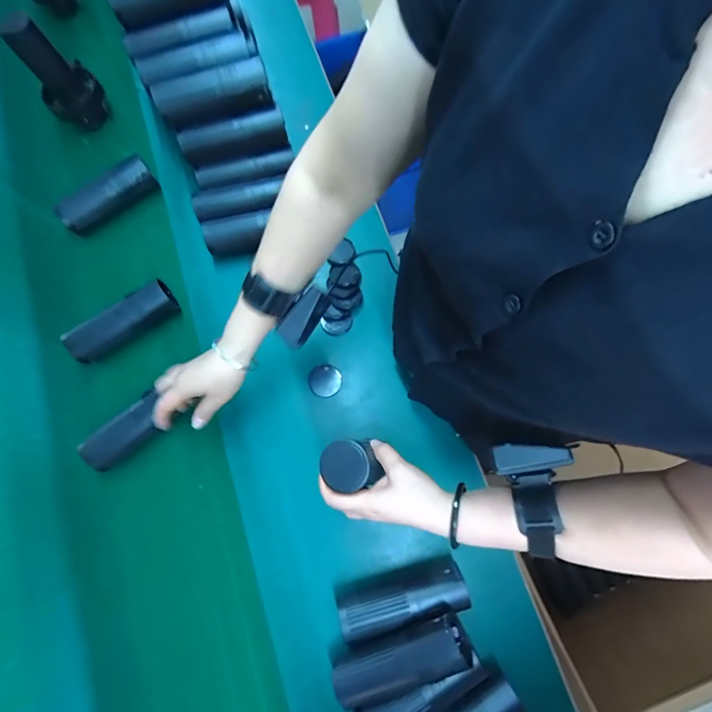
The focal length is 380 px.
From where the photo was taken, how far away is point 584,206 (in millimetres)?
180

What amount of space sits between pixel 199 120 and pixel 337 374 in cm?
43.3

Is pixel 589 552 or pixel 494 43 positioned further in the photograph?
pixel 589 552

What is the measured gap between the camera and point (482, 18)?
0.607ft

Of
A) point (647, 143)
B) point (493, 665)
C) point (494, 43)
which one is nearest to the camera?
point (647, 143)

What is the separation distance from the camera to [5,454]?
1.416 m

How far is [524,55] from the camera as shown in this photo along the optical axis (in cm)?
17.5

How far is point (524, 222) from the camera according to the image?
0.201m

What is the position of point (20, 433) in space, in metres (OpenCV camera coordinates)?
(-1.301, 0.302, 1.459)

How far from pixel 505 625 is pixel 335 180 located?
721mm

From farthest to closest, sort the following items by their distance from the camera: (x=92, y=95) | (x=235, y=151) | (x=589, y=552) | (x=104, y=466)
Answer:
1. (x=92, y=95)
2. (x=235, y=151)
3. (x=104, y=466)
4. (x=589, y=552)

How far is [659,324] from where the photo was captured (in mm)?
168

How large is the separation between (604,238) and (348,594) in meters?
0.503

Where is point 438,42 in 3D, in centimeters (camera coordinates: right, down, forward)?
(4.6, -17.7, 21.2)

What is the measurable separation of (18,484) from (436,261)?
1.866 meters

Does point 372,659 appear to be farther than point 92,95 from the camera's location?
No

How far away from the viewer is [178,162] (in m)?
0.638

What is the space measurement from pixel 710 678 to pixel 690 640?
8.7 centimetres

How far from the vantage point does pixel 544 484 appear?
344 millimetres

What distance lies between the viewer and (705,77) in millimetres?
135

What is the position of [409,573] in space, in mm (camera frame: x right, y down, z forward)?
(72, 292, 505)

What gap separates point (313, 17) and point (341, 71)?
0.484 metres
